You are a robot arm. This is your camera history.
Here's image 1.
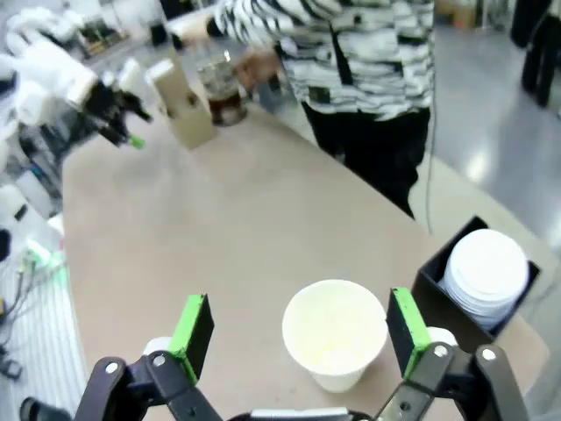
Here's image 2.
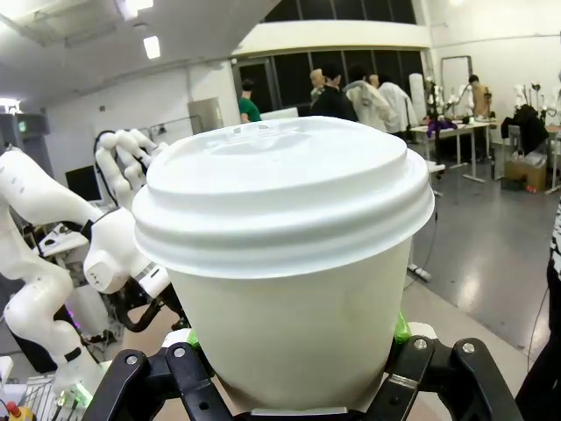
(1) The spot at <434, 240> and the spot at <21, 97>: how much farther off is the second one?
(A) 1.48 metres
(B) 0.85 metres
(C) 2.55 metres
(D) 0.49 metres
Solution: B
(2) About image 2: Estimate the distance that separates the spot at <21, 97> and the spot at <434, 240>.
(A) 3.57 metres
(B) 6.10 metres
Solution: B
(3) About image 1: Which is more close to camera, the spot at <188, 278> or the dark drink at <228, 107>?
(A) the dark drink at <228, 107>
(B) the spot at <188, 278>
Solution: B
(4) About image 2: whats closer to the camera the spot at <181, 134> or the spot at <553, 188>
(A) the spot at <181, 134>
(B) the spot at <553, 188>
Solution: B
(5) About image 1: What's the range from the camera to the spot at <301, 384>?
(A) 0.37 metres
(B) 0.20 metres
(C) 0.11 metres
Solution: A
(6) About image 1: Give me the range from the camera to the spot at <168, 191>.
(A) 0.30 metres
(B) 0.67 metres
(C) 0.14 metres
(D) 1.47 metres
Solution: B
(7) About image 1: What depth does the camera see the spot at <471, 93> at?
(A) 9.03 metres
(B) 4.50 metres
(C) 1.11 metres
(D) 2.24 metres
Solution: D
